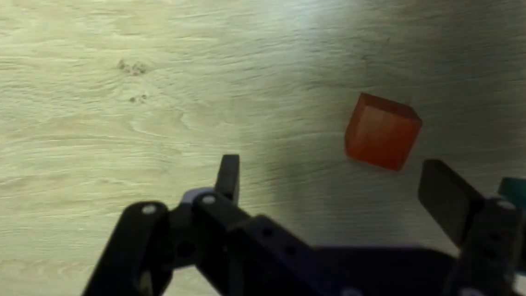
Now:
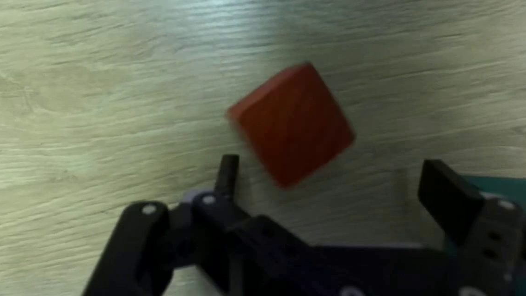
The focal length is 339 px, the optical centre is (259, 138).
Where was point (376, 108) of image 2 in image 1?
[447, 129]
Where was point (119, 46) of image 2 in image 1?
[272, 87]
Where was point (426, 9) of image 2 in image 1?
[495, 61]
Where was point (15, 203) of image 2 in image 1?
[208, 175]
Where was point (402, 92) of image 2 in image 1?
[469, 119]
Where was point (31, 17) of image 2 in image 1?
[220, 69]
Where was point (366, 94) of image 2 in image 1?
[440, 120]
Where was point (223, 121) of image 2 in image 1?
[337, 133]
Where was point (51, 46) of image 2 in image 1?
[231, 86]
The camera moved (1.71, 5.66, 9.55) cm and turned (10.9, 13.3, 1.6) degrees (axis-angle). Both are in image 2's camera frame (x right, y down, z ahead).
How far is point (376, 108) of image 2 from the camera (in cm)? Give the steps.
Match in image 1: (447, 129)
Lens distortion: small
Corrected for the turn = (447, 129) rotated by (-10.9, -13.3, -1.6) degrees = (356, 188)
Shift in y = 188 - 108 = 80 px
Pixels from centre = 188 - 138 = 50 px
Depth = (focal length * move down - pixels from centre * move ahead) / shift = (339 * 5.66 - 50 * 9.55) / 80 = (1918.74 - 477.5) / 80 = 1441.24 / 80 = 18.0 cm
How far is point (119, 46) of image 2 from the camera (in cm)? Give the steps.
Match in image 1: (272, 87)
Lens distortion: small
Corrected for the turn = (272, 87) rotated by (-10.9, -13.3, -1.6) degrees = (192, 153)
Shift in y = 153 - 46 = 107 px
Pixels from centre = 153 - 138 = 15 px
Depth = (focal length * move down - pixels from centre * move ahead) / shift = (339 * 5.66 - 15 * 9.55) / 107 = (1918.74 - 143.25) / 107 = 1775.49 / 107 = 16.6 cm
